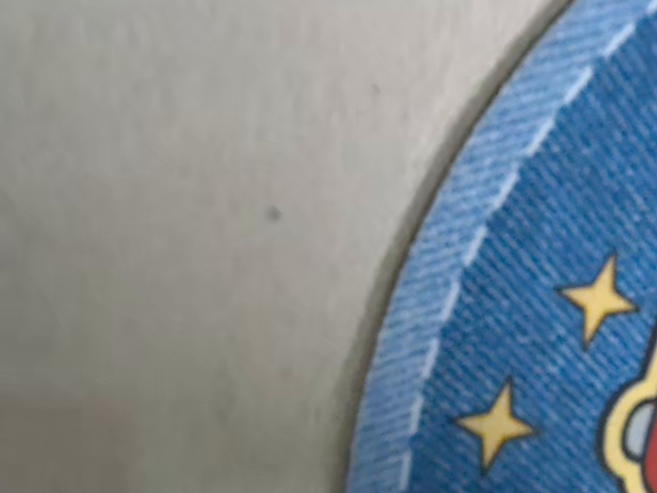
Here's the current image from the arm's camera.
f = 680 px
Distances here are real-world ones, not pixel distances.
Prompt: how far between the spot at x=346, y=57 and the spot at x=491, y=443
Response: 48 mm

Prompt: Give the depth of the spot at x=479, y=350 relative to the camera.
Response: 83 mm

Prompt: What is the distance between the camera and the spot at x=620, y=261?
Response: 82 mm

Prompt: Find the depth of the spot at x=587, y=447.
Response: 87 mm

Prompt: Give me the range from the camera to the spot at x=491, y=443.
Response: 86 mm

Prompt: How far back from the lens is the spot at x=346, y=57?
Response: 76 mm

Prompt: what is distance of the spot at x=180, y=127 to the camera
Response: 76 mm

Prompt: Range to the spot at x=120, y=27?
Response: 74 mm

